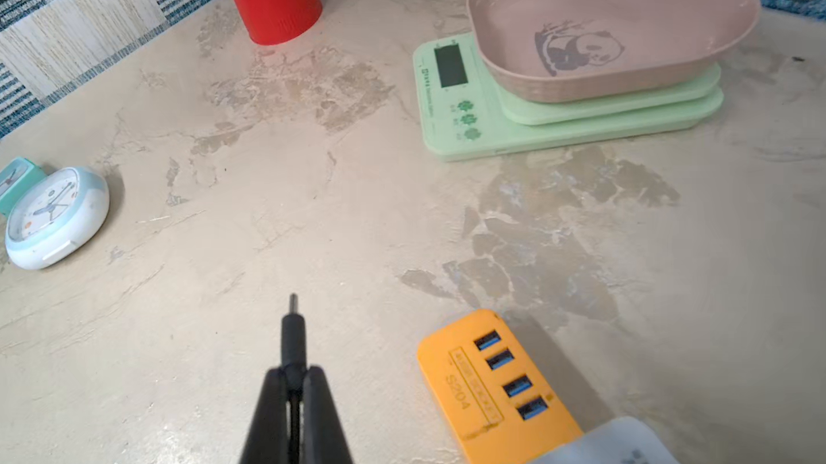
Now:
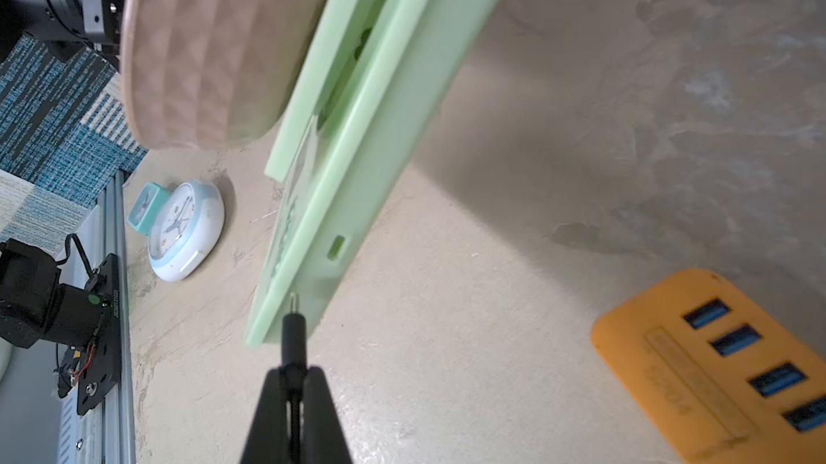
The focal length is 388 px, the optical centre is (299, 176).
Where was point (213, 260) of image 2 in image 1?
[85, 254]
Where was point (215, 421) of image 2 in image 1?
[53, 423]
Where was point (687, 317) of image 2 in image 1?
[476, 342]
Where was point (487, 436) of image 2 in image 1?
hidden
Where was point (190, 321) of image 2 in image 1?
[43, 314]
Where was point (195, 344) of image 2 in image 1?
[43, 340]
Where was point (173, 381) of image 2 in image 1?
[5, 379]
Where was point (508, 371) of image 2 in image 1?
[352, 381]
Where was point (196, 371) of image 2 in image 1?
[39, 369]
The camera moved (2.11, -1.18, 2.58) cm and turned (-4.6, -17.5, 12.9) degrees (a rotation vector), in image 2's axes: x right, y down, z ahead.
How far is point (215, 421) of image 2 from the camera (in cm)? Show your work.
Match in image 1: (53, 423)
Lens distortion: small, but non-square pixels can throw off triangulation
Depth ≈ 31.3 cm
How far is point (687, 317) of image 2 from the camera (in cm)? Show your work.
Match in image 1: (476, 342)
Lens distortion: small, but non-square pixels can throw off triangulation
Depth ≈ 14.1 cm
